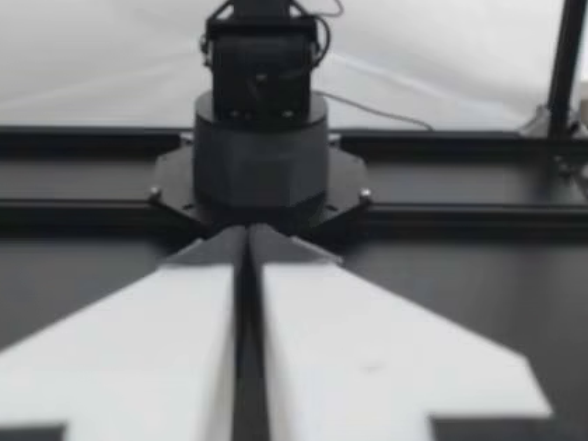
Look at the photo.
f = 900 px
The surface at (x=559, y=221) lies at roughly 79.3 cm from the camera.
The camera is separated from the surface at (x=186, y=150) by 85.8 cm.
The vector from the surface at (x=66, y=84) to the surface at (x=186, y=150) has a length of 22.9 cm.
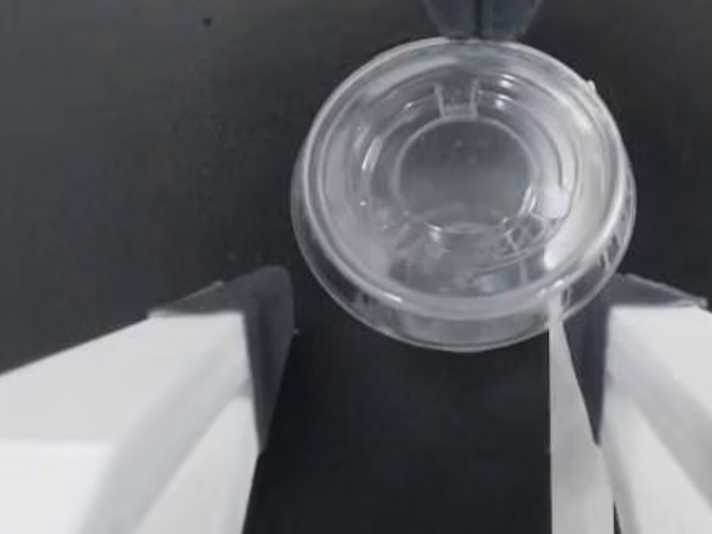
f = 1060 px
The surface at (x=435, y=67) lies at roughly 14.8 cm from the camera.
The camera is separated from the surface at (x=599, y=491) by 14.5 cm.
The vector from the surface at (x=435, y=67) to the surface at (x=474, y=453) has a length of 5.5 cm.
